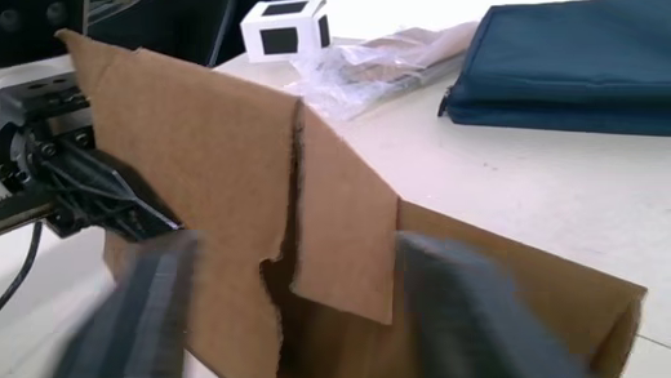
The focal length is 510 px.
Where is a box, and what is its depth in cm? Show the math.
Position in the image: (289, 29)
Edges: (243, 34), (328, 25)
Size in pixels = √((328 - 243)² + (34 - 25)²) = 85 px
Real size ≈ 13.1 cm
Depth = focal length · real size / size in pixels = 510 · 13.1 / 85 = 78.6 cm
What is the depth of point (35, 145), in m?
0.188
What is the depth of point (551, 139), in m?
0.446
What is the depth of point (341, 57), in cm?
63.0
